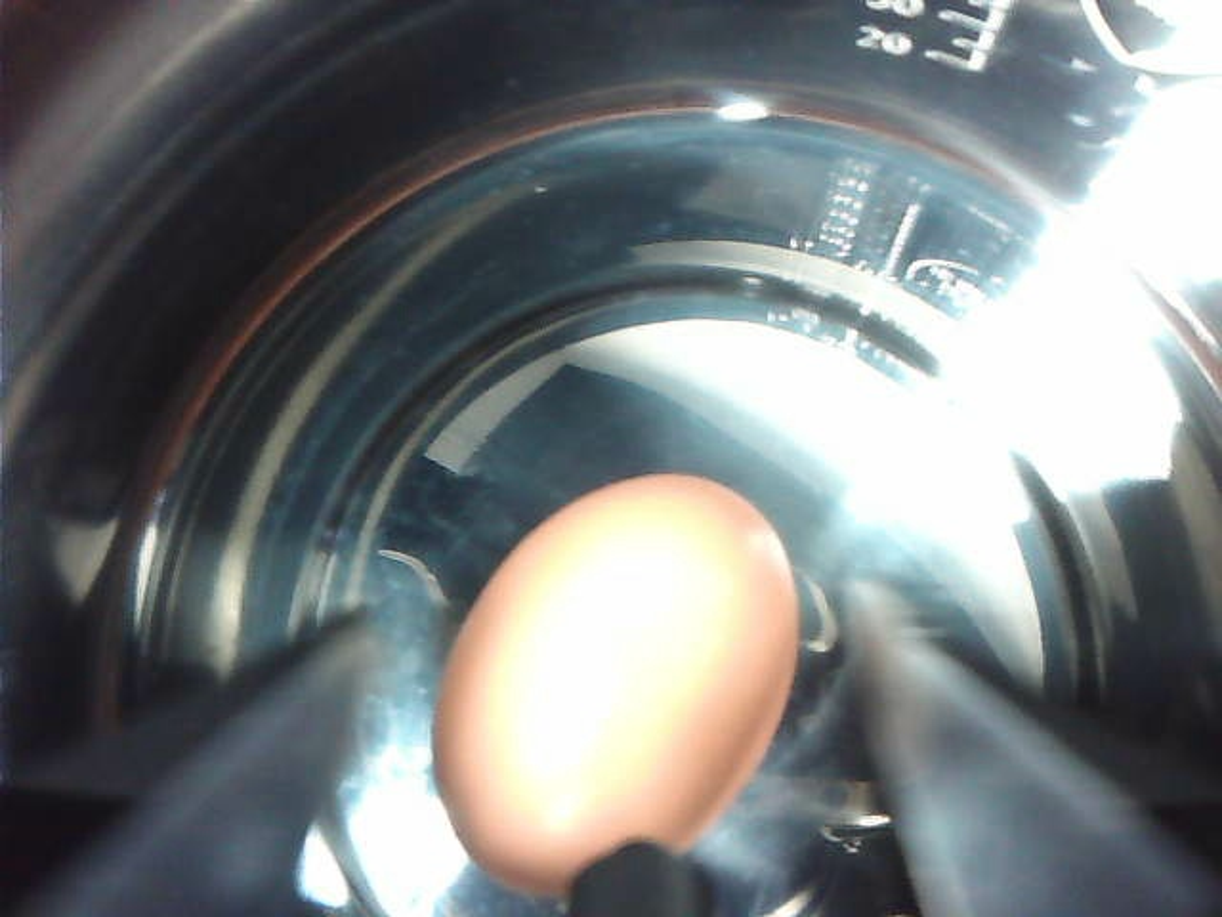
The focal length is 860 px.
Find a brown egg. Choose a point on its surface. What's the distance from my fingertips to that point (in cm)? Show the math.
Where the fingertips would meet: at (625, 622), depth ≈ 13.4 cm
Brown egg: at (617, 679), depth ≈ 9.0 cm
Forward = object depth − fingertip depth = 9.0 − 13.4 = -4.4 cm
Right of the fingertips ≈ -0.1 cm
Down from the fingertips ≈ -0.3 cm
Distance = √(forward² + right² + down²) = √((-4.4)² + (-0.1)² + (-0.3)²) = 4.4 cm
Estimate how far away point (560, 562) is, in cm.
9.8
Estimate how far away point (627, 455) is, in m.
0.15
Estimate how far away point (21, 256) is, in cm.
10.8
